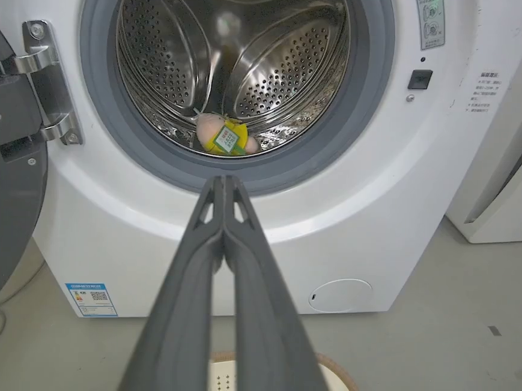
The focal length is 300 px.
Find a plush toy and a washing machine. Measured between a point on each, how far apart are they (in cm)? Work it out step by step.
Plush toy: at (222, 132), depth: about 50.2 cm
Washing machine: at (41, 66), depth: about 29.5 cm
Difference across the image: about 18.4 cm
Depth difference = 50.2 - 29.5 = 20.7 cm
Straight-line distance = sqrt(difference across the image^2 + depth difference^2) = sqrt(18.4^2 + 20.7^2) = 27.7 cm
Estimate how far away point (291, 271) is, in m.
0.49
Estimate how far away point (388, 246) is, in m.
0.46
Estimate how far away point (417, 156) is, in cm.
36.9
